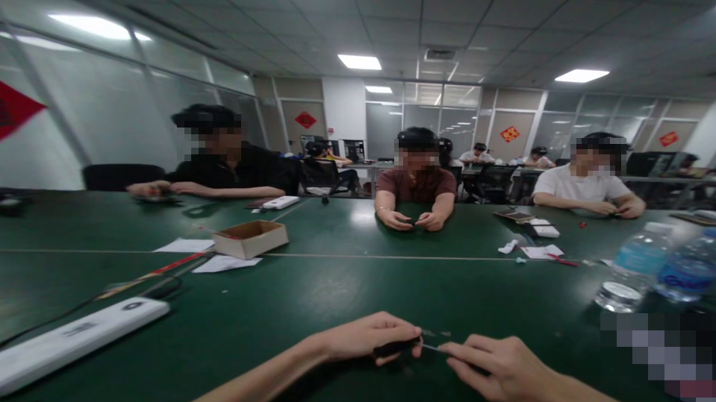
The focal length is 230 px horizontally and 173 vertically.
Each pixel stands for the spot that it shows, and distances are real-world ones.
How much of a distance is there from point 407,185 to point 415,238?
1.688 feet

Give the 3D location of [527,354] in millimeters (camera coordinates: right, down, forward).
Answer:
(185, 230, 200)

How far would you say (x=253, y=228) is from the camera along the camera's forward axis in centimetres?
74.9

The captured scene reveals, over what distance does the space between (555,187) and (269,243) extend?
4.519ft

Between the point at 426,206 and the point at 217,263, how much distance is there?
2.686ft

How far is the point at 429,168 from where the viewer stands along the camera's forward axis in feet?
3.681

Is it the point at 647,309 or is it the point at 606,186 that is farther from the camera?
the point at 606,186

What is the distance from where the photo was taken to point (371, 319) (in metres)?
0.296

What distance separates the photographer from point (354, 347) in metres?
0.259

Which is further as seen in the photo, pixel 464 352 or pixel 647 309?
pixel 647 309

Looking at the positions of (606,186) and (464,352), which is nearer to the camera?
(464,352)

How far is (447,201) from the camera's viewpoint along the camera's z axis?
3.099 ft

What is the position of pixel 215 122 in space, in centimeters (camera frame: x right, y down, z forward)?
(-62.6, -47.5, 135.9)

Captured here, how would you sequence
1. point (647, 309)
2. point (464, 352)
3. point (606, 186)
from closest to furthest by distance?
point (464, 352), point (647, 309), point (606, 186)

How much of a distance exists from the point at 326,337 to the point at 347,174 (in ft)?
9.885

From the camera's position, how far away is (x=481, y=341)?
0.774 feet

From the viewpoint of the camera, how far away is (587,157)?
3.293ft

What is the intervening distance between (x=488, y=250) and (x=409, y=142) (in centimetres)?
74.9

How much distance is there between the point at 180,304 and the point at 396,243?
0.460m

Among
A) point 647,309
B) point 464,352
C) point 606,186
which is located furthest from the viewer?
point 606,186

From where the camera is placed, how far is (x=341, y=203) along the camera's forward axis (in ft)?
3.685

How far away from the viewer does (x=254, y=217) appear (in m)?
0.993

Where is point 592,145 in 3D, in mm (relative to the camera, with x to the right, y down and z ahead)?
(1204, -399, 972)
